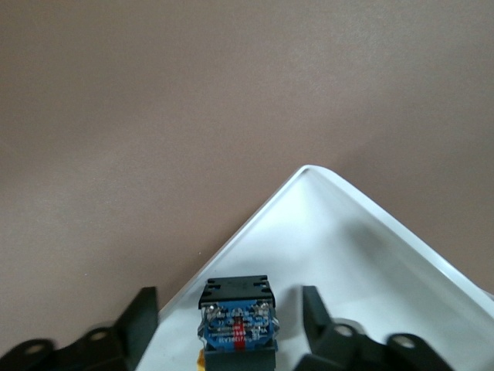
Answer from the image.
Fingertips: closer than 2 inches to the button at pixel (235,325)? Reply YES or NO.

YES

